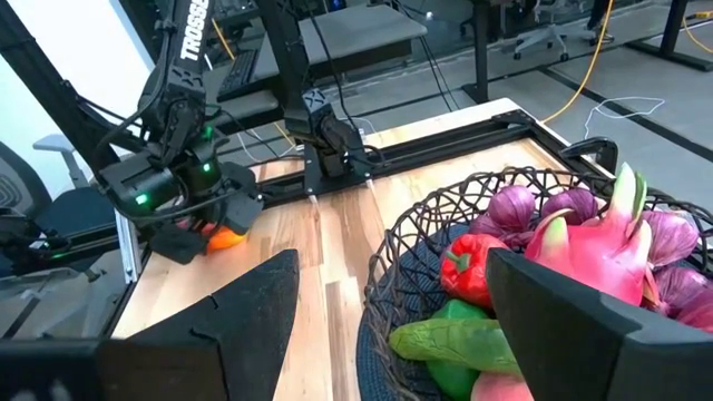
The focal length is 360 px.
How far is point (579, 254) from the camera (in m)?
0.27
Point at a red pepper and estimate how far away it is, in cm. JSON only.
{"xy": [464, 283], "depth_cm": 32.9}
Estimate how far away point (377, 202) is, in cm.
61.6
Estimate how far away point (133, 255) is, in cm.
61.1
